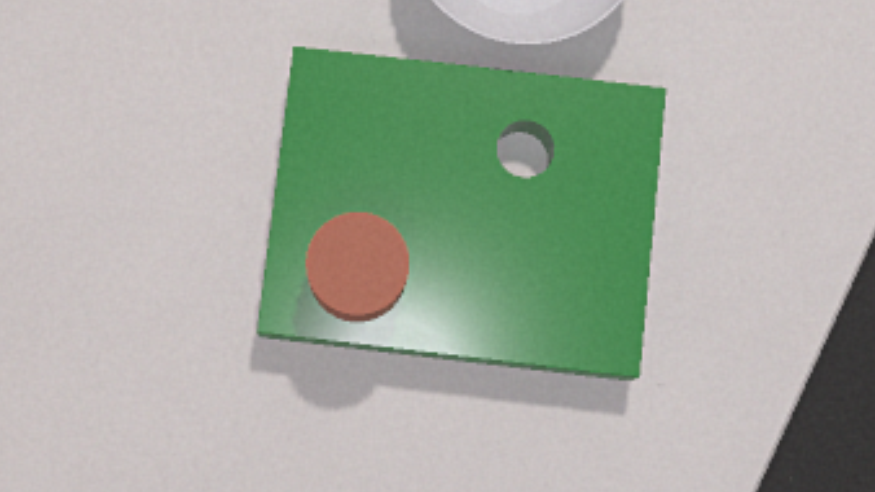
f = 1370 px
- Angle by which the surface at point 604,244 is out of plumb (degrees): 90°
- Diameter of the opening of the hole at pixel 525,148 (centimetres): 2.4 centimetres
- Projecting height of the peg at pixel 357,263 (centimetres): 2.8 centimetres
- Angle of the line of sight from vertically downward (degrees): 10°
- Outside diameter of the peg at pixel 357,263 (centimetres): 4.0 centimetres
